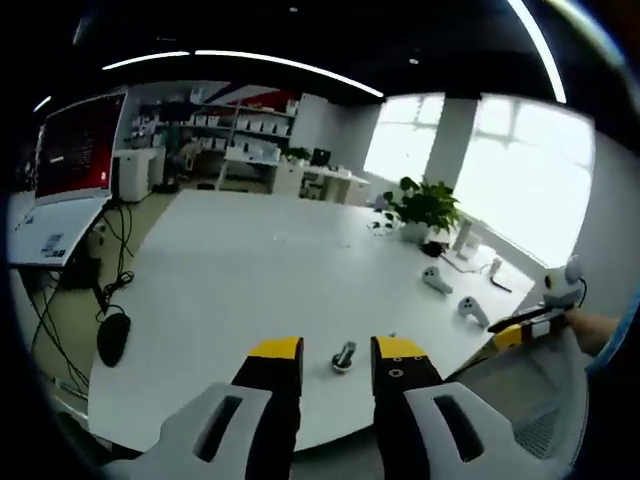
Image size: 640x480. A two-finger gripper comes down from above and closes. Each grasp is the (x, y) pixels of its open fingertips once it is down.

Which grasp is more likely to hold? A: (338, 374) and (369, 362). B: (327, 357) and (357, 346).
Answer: B

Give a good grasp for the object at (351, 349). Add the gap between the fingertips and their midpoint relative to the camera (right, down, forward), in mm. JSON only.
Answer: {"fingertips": [[332, 349], [358, 362]], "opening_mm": 49, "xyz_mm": [19, 186, 315]}

